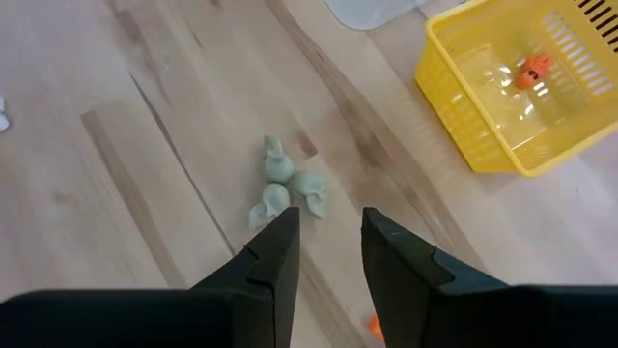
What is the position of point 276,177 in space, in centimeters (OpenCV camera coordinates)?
(-2.0, 0.3, 20.6)

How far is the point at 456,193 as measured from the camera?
23.0 cm

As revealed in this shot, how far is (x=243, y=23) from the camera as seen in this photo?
0.247 m

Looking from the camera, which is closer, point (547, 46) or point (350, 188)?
point (350, 188)

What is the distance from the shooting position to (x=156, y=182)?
0.213 m

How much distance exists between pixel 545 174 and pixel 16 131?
15.12 inches

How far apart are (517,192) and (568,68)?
118 millimetres

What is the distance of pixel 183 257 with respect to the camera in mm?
204

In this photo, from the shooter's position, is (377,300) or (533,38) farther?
(533,38)

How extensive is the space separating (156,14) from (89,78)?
0.070 metres

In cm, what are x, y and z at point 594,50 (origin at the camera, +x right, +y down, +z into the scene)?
(22.2, -9.4, 24.1)

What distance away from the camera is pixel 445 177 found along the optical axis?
0.232 m

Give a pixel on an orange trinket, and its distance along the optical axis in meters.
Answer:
[534,69], 0.245 meters

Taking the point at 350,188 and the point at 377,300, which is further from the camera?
the point at 350,188

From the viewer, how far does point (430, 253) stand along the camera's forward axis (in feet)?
0.238

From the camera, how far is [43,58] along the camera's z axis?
226 millimetres

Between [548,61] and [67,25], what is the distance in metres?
0.375

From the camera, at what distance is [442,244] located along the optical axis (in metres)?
0.220
